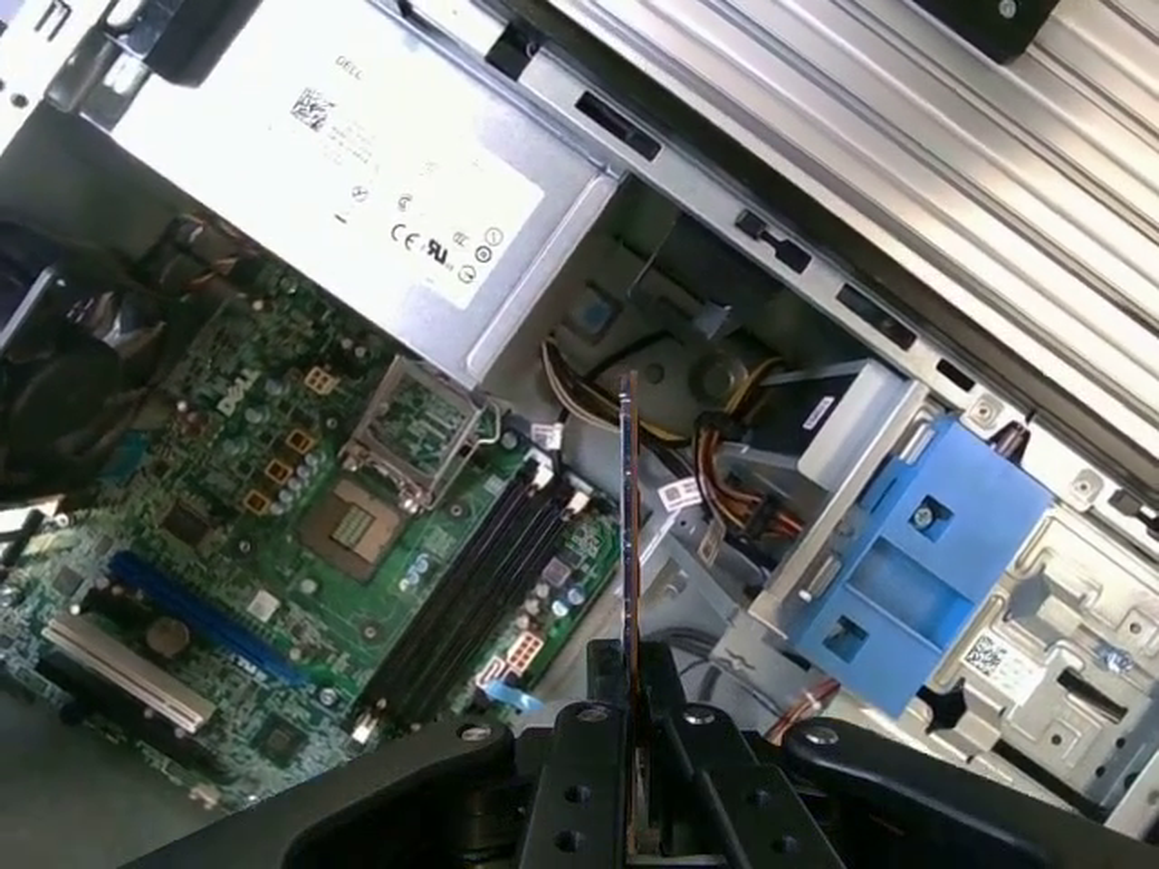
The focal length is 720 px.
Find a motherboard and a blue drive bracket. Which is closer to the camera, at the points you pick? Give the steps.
Motherboard: pixel (323, 556), depth ~ 35.3 cm
Blue drive bracket: pixel (944, 524), depth ~ 21.1 cm
Compare the depths: 21.1 < 35.3
Closer to the camera: blue drive bracket
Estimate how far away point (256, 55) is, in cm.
20.6
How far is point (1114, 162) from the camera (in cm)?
36.3
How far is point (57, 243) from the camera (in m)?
0.221
